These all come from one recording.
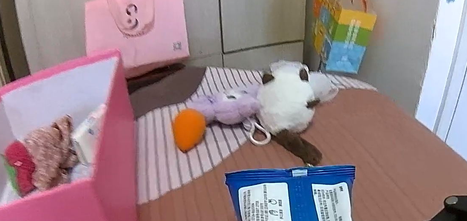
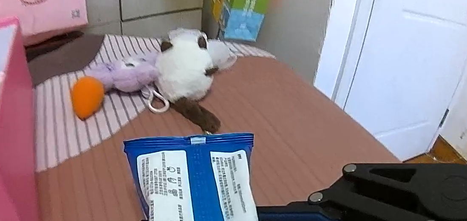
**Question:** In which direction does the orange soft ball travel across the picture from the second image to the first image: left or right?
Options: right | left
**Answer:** right

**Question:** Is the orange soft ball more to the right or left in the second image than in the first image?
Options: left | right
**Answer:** left

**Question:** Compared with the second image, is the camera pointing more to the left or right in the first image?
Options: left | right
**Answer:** left

